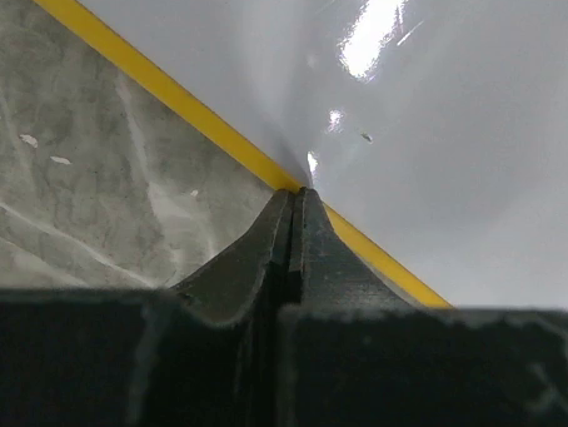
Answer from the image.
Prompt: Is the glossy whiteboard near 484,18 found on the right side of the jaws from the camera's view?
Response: yes

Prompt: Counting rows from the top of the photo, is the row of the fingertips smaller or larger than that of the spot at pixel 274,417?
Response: smaller

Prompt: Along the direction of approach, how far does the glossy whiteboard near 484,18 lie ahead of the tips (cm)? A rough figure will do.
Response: 3 centimetres

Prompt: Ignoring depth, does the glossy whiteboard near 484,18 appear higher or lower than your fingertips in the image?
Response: higher

